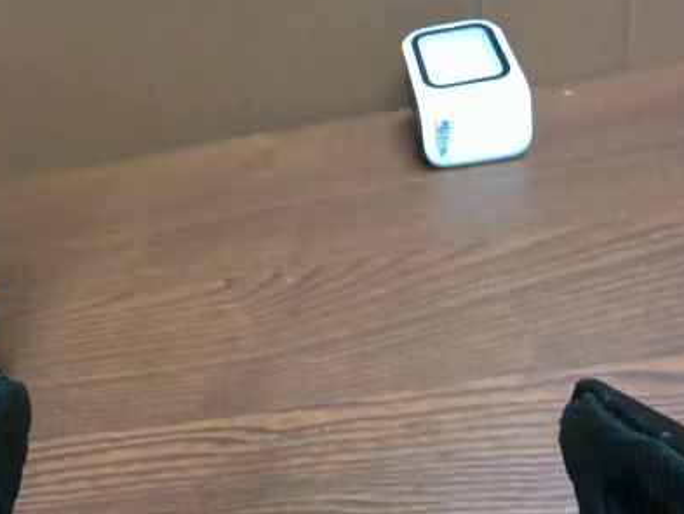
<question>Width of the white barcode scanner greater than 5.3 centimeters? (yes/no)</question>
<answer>Yes</answer>
